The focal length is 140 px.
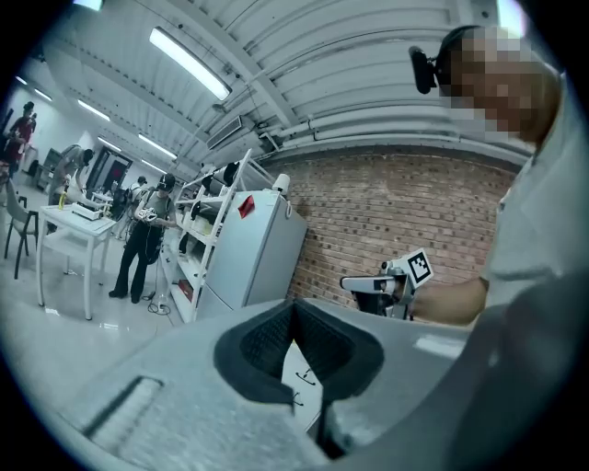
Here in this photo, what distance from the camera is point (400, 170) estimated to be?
1.07 meters

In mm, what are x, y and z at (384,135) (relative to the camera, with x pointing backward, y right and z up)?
(-1069, 888, 973)

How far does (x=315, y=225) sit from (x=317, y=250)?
257 millimetres

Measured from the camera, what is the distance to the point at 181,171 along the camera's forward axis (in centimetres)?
405.4

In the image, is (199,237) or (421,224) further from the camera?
(199,237)

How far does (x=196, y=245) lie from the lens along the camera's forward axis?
2149mm

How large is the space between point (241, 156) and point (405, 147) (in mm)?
2550

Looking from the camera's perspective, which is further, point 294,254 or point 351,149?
point 351,149

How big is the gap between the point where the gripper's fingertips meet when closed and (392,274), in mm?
223

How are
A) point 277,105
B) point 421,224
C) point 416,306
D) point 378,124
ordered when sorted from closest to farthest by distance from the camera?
point 416,306, point 421,224, point 378,124, point 277,105

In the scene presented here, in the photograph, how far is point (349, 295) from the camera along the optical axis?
1.04 m

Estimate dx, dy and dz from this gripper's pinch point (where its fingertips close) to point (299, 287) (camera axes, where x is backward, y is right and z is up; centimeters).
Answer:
(-116.7, 3.8, -46.6)

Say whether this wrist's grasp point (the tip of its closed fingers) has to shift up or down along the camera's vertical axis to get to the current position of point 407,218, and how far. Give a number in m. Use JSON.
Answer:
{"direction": "up", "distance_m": 0.176}

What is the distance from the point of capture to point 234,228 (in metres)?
1.02

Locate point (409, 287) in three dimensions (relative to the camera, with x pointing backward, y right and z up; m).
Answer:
(-0.208, 0.217, -0.102)

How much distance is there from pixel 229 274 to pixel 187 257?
130.3 cm

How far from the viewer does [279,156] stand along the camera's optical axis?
208.3 centimetres

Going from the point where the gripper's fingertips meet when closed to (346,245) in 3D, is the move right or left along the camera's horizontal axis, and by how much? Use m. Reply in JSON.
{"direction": "right", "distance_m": 0.445}

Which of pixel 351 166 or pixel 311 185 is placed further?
pixel 311 185

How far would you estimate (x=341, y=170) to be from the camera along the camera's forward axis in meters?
1.42

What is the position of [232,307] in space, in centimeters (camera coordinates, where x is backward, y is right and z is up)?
(-81.3, -41.4, -49.5)

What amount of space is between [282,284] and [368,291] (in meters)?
1.00

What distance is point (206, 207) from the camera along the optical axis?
6.019 feet

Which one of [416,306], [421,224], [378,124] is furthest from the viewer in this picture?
[378,124]

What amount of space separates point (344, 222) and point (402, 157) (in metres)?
0.92

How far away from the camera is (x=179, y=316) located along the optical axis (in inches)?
47.11

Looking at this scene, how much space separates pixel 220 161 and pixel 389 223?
3.29m
